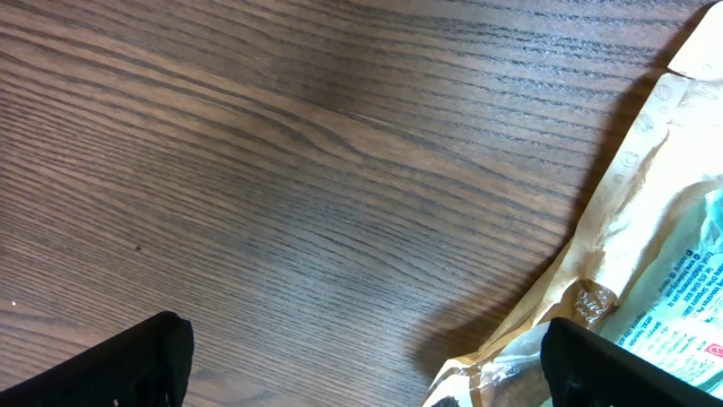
Looking at this photo, what's the depth of pixel (208, 175), in centimeters?
Answer: 16.8 centimetres.
Which lies at the greater depth: pixel (366, 253) or pixel (103, 383)?
Answer: Pixel (366, 253).
How far do you reckon pixel (426, 310) is from pixel (366, 253), in centimeters?
Answer: 4.1 centimetres.
